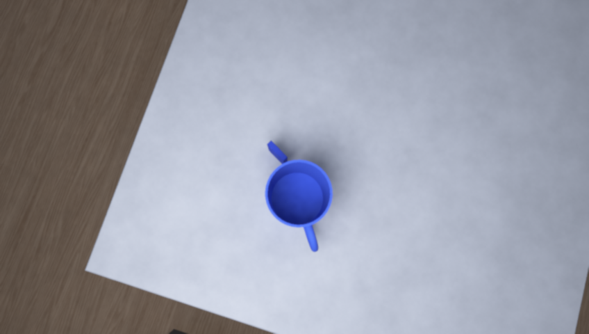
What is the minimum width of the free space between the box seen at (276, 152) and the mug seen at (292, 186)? About 1.2 cm
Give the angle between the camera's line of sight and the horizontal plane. About 82°
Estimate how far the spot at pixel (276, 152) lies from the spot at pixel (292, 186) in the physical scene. About 7.0 cm
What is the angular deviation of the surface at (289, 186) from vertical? About 90°
